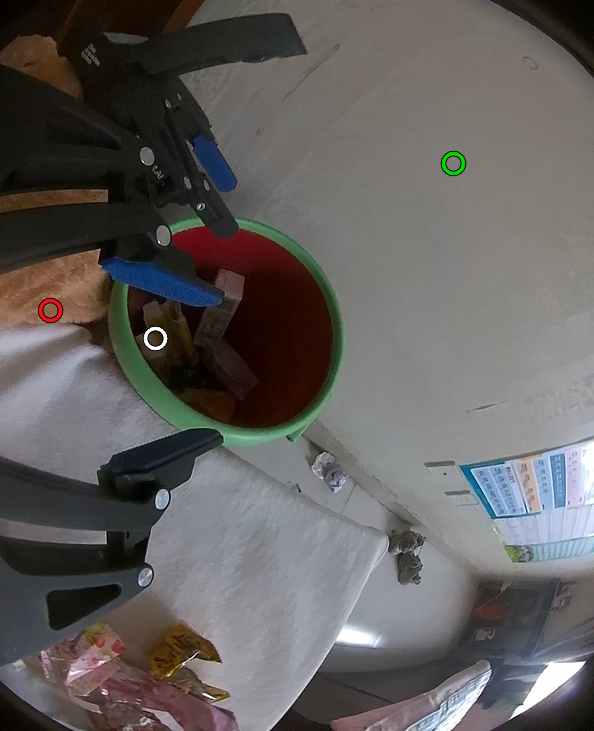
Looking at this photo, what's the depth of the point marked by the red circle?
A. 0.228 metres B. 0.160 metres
B

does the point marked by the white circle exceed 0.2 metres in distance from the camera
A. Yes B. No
A

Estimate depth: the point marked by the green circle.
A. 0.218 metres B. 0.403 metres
A

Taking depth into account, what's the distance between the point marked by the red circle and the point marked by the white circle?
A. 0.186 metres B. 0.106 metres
A

